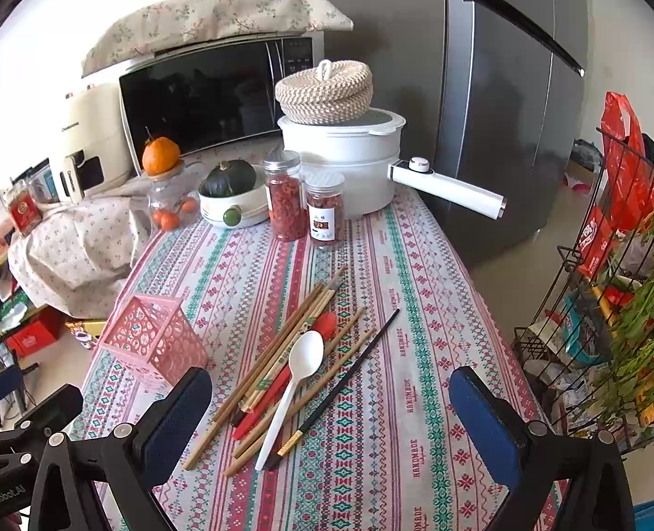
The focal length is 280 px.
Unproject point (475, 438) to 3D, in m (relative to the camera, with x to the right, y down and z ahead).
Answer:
(0.052, 0.060, 0.075)

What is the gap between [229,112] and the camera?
554mm

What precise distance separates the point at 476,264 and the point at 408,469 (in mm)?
769

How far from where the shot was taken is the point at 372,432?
237mm

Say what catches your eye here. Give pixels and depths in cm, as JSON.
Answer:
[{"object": "long handle", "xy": [458, 190], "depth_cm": 41.1}, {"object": "black chopstick", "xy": [332, 394], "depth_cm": 27.0}, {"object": "white spoon", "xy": [298, 369], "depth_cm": 28.3}]

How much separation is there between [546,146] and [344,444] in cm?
99.8

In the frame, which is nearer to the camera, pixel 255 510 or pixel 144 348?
pixel 255 510

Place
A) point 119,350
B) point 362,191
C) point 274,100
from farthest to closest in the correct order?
point 274,100
point 362,191
point 119,350

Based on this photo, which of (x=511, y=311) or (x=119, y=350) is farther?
(x=511, y=311)

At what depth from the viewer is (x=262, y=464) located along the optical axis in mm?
211

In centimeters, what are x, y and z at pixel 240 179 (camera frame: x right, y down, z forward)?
(-16.0, -16.1, 49.0)

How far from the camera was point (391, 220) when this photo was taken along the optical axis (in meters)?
0.521

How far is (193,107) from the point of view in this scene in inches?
19.74

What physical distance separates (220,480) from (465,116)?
2.237ft

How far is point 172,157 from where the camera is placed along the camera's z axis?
462 mm

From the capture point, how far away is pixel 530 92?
482 millimetres

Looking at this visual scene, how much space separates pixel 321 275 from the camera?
416mm

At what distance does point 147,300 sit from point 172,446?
24.3 centimetres
